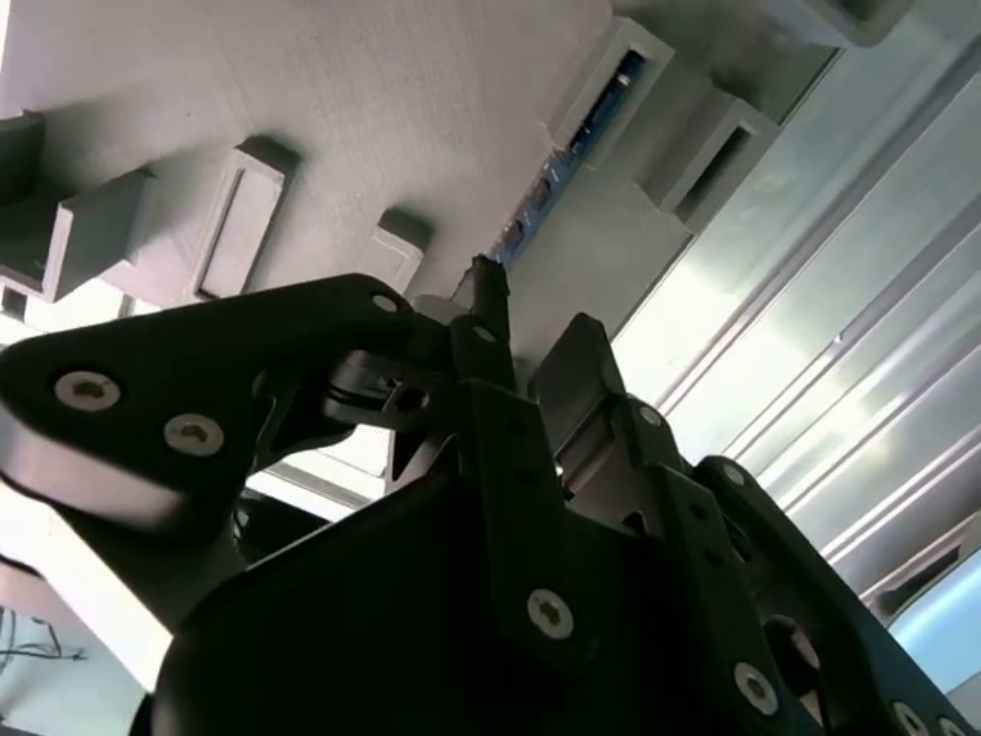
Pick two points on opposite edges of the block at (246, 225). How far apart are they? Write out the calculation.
Real span ≈ 1.8 cm
Endpoints: (210, 211), (268, 234)
Span in pixels = √((268 - 210)² + (234 - 211)²) = 62 px
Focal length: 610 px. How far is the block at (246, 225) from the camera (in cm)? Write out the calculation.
Distance = focal length · real span / span in pixels = 610 · 1.8 / 62 = 17.7 cm
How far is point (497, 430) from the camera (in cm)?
9.2
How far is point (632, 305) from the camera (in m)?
0.213
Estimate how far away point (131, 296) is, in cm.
22.4
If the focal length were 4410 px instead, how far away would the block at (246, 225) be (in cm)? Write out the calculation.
Distance = focal length · real span / span in pixels = 4410 · 1.8 / 62 = 128.0 cm
